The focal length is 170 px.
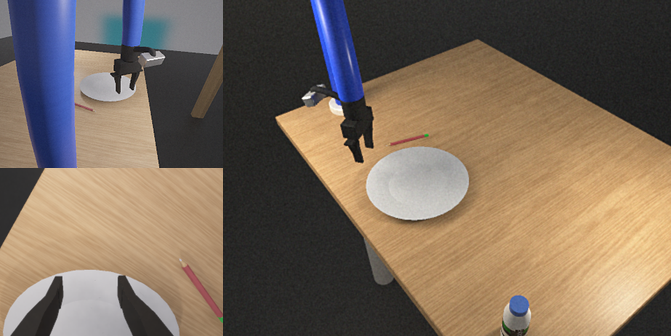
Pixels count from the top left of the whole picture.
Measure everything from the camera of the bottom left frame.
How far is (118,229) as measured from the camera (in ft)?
0.659

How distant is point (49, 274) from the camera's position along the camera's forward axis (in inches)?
8.42

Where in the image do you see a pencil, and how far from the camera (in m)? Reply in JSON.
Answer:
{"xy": [203, 291], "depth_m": 0.238}

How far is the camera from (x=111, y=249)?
210 millimetres

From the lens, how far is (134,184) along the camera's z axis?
183mm

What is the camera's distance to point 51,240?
7.74 inches

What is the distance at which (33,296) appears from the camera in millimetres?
208

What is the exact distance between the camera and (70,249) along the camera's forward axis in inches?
8.02

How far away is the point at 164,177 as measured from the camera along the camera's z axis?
7.26 inches
